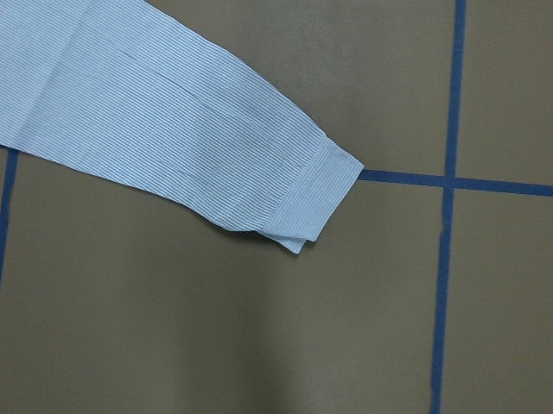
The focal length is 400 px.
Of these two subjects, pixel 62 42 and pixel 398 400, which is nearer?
pixel 398 400

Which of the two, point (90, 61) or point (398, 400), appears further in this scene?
point (90, 61)

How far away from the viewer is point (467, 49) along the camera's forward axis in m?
0.365

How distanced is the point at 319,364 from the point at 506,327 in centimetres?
16.8

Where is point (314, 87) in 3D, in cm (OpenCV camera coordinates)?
(3.4, -10.9, 36.7)

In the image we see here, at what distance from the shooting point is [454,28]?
367mm

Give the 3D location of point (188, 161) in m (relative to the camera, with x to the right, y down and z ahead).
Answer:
(-0.081, -0.040, 0.366)

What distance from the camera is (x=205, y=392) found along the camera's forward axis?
1.155ft

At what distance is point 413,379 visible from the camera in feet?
1.144

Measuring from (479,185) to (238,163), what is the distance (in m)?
0.217

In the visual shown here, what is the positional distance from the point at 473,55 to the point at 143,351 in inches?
15.81

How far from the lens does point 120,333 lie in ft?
1.172

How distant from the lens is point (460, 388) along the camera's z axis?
0.347 m

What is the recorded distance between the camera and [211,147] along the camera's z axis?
14.40 inches

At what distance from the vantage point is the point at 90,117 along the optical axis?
369mm

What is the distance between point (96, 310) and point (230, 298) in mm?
121

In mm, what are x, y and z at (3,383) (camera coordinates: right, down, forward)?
(-246, 160, 357)

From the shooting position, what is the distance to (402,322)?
13.86 inches

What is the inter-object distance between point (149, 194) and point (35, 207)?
0.348 feet

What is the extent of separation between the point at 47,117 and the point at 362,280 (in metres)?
0.325
